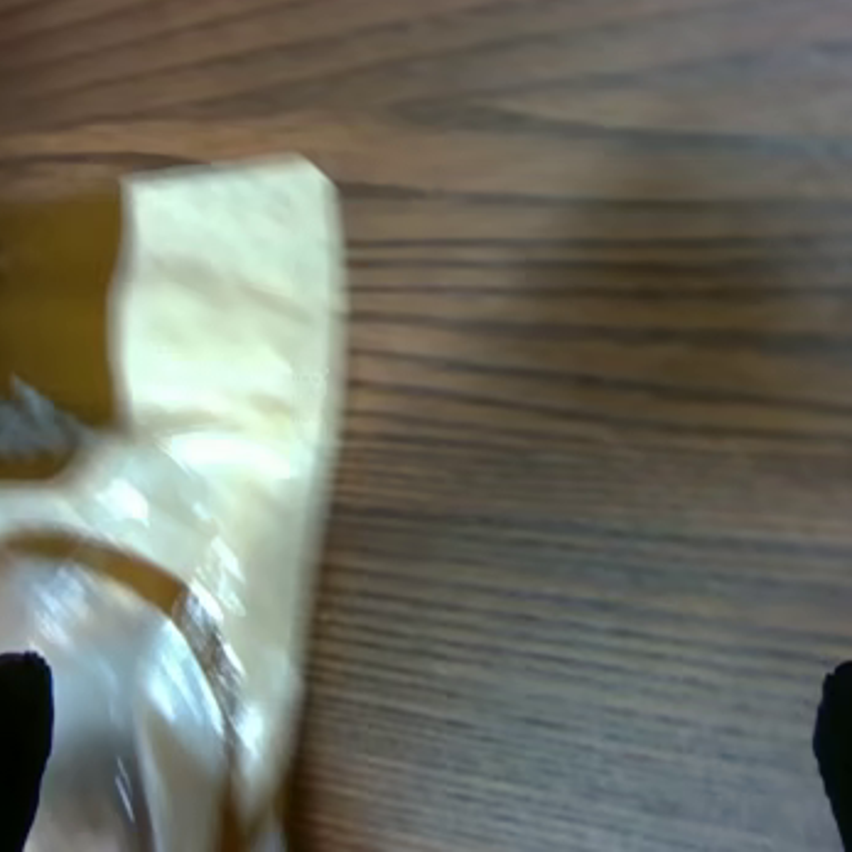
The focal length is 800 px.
**Question:** Along the line the hand is pointing, how far ahead of the fingertips does the beige PanTree pouch lie, in cm? Answer in JSON.
**Answer:** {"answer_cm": 7.0}

**Question:** What is the lateral distance, with direction, from the gripper tips to the beige PanTree pouch, in cm? Answer in JSON. Count left as positive.
**Answer:** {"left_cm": 7.4}

